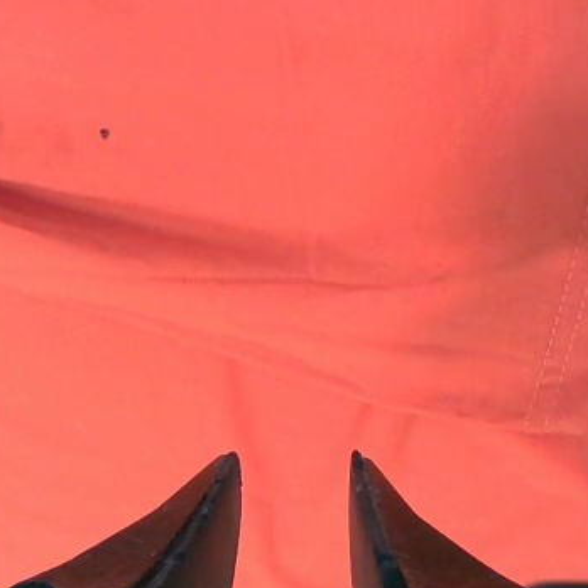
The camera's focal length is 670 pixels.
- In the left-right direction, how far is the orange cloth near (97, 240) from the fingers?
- 0.069 m left
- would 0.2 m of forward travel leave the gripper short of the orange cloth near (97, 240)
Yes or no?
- no
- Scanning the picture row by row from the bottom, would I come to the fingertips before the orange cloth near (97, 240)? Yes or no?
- yes
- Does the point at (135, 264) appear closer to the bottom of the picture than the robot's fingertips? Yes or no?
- no
